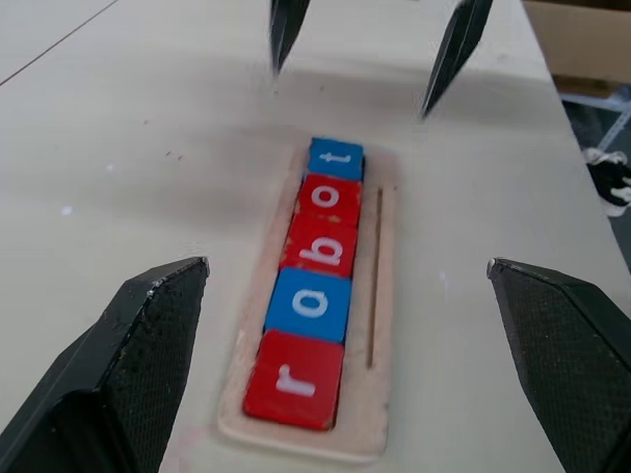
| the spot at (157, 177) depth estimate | 8 inches. |
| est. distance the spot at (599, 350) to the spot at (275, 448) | 4 inches. |
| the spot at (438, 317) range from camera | 7 inches. |
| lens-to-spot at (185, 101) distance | 10 inches. |
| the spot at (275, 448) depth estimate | 5 inches. |
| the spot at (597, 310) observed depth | 3 inches. |
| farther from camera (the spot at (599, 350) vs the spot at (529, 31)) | The spot at (529, 31). |
